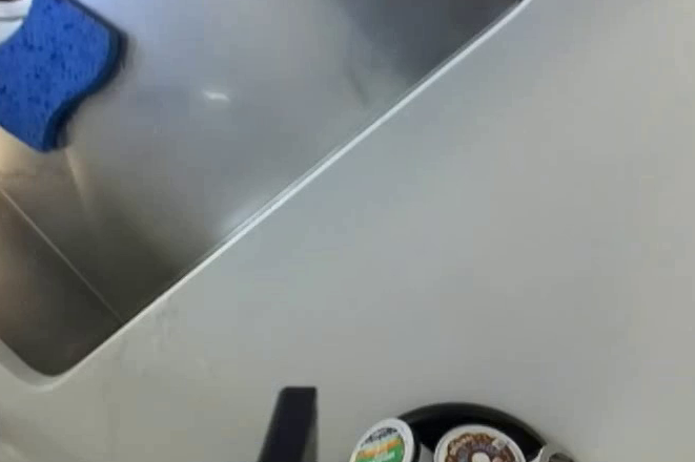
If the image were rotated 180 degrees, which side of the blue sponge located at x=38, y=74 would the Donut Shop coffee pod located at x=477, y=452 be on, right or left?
left
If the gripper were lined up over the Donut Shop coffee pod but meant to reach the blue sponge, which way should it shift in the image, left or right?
left
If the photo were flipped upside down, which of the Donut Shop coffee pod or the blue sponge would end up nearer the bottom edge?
the blue sponge
